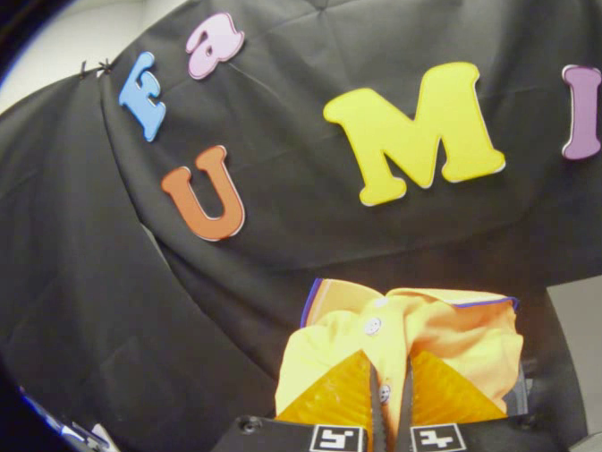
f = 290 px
* **nearest pick (pixel (x=163, y=208), the yellow-orange shirt at (x=430, y=341)):** the yellow-orange shirt at (x=430, y=341)
* **distance camera to pixel (x=558, y=231):** 54 centimeters
* **pixel (x=275, y=277) to the yellow-orange shirt at (x=430, y=341) dist:** 83 centimeters
